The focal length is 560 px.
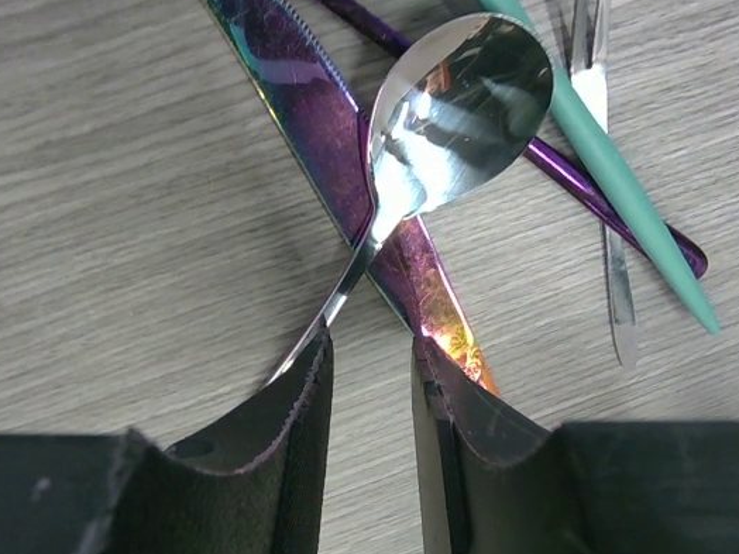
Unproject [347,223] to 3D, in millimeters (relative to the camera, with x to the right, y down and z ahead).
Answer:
(-5, -13, 140)

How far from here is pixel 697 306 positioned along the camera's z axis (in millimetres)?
163

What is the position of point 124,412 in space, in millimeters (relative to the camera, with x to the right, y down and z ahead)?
(-68, 38, 156)

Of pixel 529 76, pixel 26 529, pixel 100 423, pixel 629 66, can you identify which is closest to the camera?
pixel 26 529

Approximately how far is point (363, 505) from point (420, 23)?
15.0 centimetres

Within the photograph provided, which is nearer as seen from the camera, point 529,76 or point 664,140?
point 529,76

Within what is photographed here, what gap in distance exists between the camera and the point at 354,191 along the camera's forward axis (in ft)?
0.44

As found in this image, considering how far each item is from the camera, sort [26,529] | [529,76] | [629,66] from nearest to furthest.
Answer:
[26,529] < [529,76] < [629,66]

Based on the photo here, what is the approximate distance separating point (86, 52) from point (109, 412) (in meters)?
0.09

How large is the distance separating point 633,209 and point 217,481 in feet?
0.44

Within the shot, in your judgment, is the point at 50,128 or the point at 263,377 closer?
the point at 50,128

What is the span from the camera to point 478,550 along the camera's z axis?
6.0 centimetres

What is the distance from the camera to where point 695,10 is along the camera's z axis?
13.3 cm

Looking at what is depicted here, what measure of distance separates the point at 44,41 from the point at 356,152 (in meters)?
0.07

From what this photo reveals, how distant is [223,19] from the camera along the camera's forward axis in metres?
0.12

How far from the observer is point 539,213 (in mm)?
150

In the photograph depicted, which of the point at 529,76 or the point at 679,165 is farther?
the point at 679,165

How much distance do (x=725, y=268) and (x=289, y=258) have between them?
0.445ft

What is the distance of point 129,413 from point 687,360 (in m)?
0.18

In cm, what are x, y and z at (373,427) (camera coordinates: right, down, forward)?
(0.1, 4.7, 17.4)

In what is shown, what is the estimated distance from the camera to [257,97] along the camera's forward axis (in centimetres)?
12.6

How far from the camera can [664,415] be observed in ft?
0.64

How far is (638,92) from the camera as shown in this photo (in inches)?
5.50
